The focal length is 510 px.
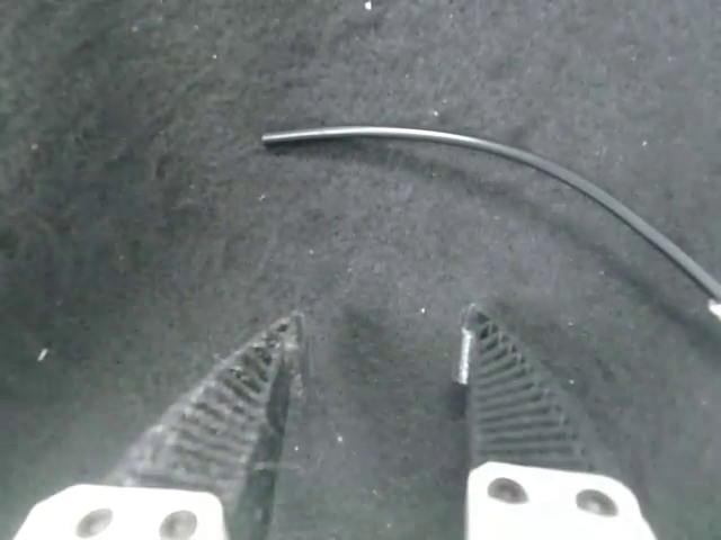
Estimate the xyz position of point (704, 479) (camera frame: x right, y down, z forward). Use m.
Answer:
(0.099, 0.062, 0.144)

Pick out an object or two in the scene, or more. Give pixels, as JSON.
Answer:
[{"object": "thin black cord", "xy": [451, 137]}]

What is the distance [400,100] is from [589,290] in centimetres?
7.3

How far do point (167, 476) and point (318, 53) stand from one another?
0.351 ft

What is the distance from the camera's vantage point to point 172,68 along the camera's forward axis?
0.443 feet

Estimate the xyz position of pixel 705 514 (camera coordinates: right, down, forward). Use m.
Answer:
(0.100, 0.072, 0.144)

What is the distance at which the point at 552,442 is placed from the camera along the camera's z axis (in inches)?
3.47

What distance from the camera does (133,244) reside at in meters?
0.136

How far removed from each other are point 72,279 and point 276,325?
0.059 metres

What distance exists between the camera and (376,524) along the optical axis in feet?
0.461

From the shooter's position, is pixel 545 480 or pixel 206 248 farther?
pixel 206 248

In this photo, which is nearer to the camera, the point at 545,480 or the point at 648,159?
the point at 545,480

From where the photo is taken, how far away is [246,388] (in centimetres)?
10.0

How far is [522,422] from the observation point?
0.304 feet

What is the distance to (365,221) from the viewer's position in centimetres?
13.8

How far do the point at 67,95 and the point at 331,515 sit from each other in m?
0.132

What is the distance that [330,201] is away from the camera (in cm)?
13.8
